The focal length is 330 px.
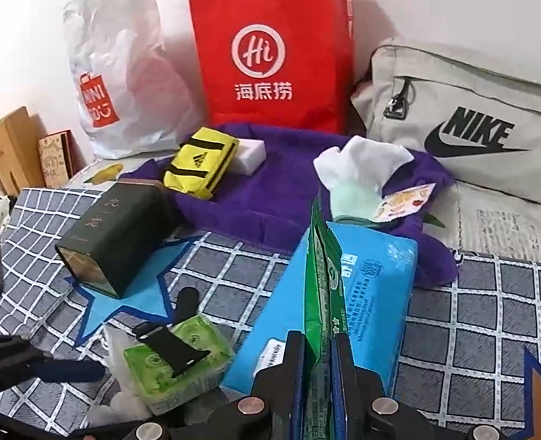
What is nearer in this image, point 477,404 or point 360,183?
point 477,404

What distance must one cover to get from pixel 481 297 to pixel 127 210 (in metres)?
0.345

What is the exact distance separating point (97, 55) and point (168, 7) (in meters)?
0.208

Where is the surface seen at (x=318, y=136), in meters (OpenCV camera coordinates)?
(0.066, -0.121, 0.458)

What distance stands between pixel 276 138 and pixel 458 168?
26.7 cm

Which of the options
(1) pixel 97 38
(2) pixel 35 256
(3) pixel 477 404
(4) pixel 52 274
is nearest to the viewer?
(3) pixel 477 404

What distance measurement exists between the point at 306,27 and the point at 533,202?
398mm

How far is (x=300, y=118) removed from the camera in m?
0.482

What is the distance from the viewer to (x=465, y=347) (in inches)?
8.09

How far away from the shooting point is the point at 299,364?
8.9 centimetres

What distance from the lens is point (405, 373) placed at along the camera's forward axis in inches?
7.89

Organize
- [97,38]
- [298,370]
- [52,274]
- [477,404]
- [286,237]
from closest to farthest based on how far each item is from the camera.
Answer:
[298,370] < [477,404] < [286,237] < [52,274] < [97,38]

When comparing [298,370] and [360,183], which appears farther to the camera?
[360,183]

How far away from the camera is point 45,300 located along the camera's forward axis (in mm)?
307

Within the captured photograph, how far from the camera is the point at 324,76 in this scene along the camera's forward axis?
430 millimetres

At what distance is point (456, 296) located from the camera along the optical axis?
0.242 metres

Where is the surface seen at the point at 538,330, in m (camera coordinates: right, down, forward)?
(0.226, 0.089, 0.197)

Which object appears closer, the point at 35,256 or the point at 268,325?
the point at 268,325

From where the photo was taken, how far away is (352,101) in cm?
46.1

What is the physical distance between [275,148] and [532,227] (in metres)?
0.375

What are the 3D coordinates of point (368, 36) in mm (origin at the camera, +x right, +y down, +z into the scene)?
(153, -319, 481)

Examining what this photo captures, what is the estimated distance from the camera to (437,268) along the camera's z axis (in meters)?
0.260

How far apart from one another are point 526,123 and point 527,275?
8.71 inches
